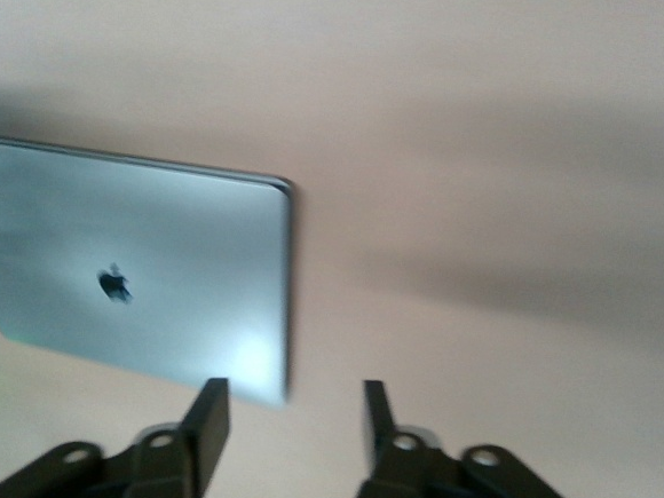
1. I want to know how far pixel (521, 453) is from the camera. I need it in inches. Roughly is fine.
14
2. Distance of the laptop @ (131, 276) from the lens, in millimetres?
363
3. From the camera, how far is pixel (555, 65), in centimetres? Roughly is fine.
24
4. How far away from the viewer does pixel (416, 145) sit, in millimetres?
275
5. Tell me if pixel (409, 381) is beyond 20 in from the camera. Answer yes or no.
No.
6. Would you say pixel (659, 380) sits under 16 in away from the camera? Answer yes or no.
Yes.
